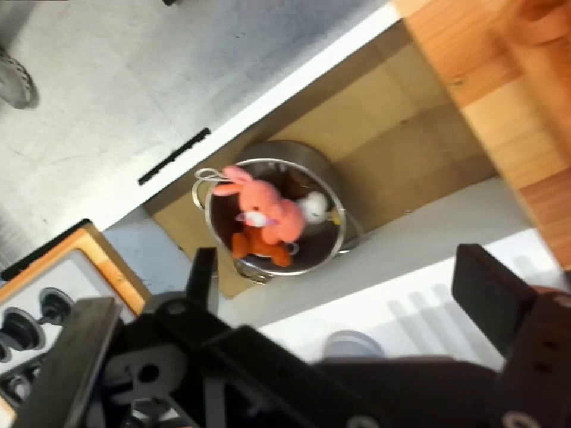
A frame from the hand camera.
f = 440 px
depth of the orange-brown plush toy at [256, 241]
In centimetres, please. Approximately 40.5 centimetres.
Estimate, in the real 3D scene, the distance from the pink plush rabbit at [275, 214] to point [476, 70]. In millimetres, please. About 186 millimetres.
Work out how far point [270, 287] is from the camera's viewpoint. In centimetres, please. Somewhere near 45.9 centimetres.
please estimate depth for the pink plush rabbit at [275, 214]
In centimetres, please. It's about 37.3 centimetres away.
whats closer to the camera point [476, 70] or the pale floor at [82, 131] The nearer one is point [476, 70].
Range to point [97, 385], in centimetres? Depth: 8.6 centimetres.
